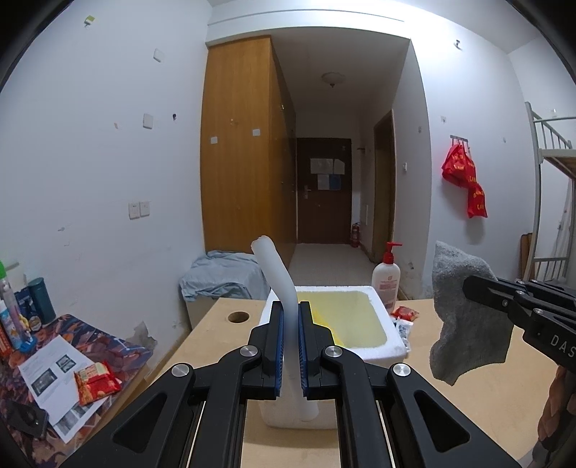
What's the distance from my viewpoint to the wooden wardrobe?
162.7 cm
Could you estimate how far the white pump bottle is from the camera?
52.3 cm
